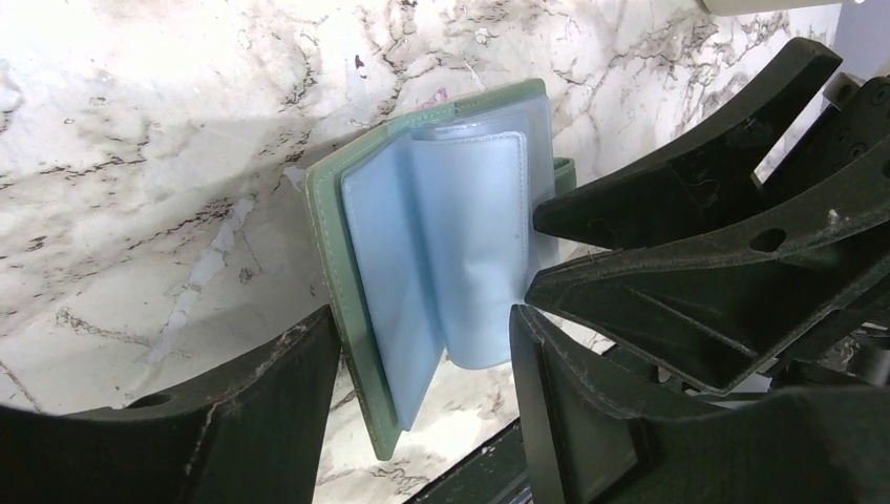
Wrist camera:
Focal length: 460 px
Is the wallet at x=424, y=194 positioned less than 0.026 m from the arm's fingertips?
No

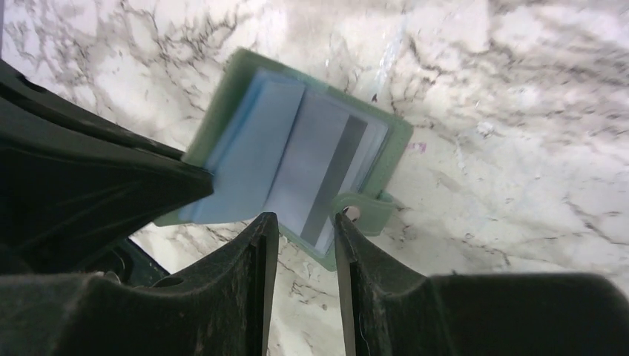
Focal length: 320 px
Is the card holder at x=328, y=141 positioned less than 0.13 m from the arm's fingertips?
Yes

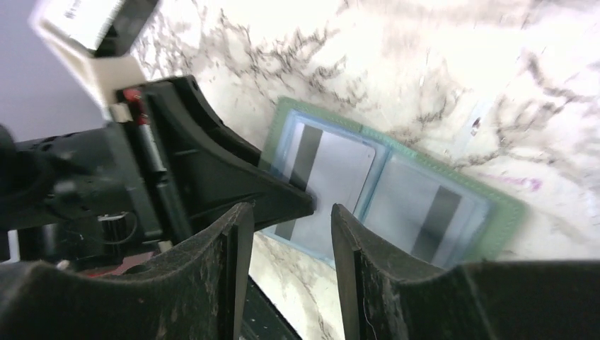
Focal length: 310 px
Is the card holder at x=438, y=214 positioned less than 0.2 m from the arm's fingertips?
Yes

